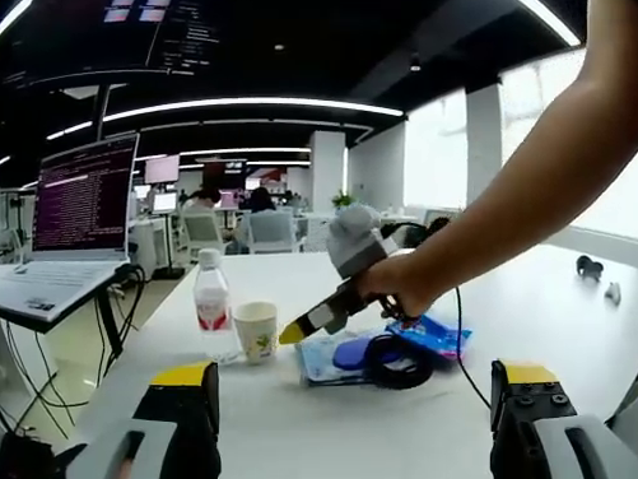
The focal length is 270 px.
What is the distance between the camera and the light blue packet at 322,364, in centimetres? 37.2 centimetres
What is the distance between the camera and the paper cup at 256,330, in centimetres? 36.5 centimetres
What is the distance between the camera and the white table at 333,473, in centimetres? 18.6 centimetres
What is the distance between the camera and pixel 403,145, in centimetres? 477.9 centimetres
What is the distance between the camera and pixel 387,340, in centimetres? 40.5 centimetres
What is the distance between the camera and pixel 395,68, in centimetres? 302.4 centimetres
